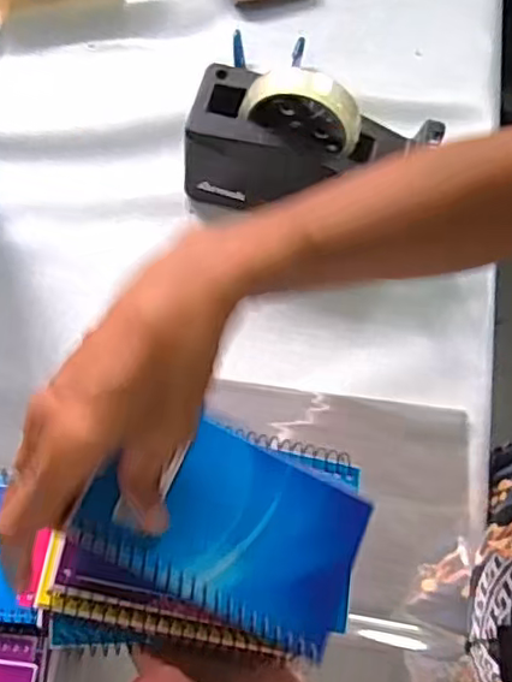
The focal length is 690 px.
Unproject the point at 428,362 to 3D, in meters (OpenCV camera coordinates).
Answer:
(0.137, 0.018, 0.582)

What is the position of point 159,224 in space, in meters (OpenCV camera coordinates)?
(-0.088, -0.104, 0.610)

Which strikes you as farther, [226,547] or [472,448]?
[472,448]

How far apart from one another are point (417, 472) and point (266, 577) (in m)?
0.252

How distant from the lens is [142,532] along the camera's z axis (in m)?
0.307

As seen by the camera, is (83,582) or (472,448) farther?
(472,448)

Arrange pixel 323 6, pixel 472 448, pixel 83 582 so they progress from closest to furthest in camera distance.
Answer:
1. pixel 83 582
2. pixel 472 448
3. pixel 323 6

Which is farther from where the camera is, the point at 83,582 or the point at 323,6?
the point at 323,6

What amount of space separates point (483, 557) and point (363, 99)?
0.448m

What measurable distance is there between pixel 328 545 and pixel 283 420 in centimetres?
21.3

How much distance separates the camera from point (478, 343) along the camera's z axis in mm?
586

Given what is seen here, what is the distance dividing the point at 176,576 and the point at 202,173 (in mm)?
371

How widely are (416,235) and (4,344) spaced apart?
361mm

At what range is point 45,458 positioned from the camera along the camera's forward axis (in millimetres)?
256

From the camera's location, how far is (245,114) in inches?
21.37

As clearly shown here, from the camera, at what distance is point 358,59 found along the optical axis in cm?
71.0

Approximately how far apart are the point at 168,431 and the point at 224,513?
0.243 ft

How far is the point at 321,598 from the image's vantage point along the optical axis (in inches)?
13.03

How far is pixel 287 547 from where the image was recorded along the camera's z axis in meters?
0.333

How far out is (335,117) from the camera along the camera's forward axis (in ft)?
1.769

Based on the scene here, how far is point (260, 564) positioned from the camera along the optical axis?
0.326 meters

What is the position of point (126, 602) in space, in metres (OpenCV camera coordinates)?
(-0.062, 0.123, 0.324)

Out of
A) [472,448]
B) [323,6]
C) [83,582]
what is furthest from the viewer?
[323,6]
